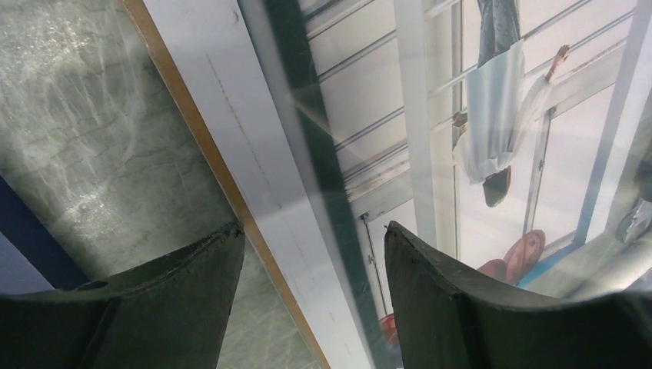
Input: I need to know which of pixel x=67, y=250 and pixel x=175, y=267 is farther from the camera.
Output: pixel x=67, y=250
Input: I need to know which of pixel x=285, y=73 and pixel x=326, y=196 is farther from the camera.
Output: pixel x=326, y=196
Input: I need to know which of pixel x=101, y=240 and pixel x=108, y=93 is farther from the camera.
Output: pixel x=101, y=240
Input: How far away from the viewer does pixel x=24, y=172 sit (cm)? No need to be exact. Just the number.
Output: 11
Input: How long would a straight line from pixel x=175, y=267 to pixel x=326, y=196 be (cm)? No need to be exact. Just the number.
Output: 8
